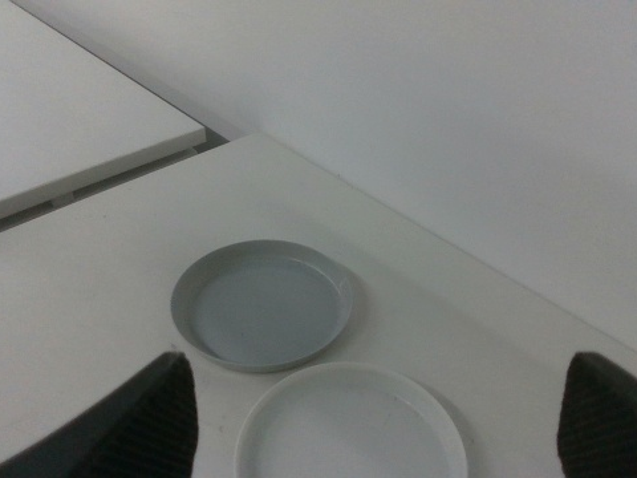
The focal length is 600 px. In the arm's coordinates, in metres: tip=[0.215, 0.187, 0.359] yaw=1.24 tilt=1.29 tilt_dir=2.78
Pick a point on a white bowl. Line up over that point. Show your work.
White bowl: at (351, 425)
Spot straight below the gripper: below the picture
Offset right in the picture ~ 0.025 m
Offset up in the picture ~ 0.251 m
Picture right, in the arm's axes = (cos(yaw), sin(yaw)) = (cos(1.24), sin(1.24)) = (0.325, 0.946)
Picture up, in the arm's axes = (-sin(yaw), cos(yaw)) = (-0.946, 0.325)
Move = offset right * picture right + offset up * picture up = 0.025 * (0.325, 0.946) + 0.251 * (-0.946, 0.325) = (-0.229, 0.105) m
Goal = tip + move = (0.215, 0.187) + (-0.229, 0.105) = (-0.014, 0.292) m
Length of the move = sqrt((-0.229)**2 + 0.105**2) = 0.252 m
Lined up before the move (within 0.02 m)? 0.252 >= 0.02, so no
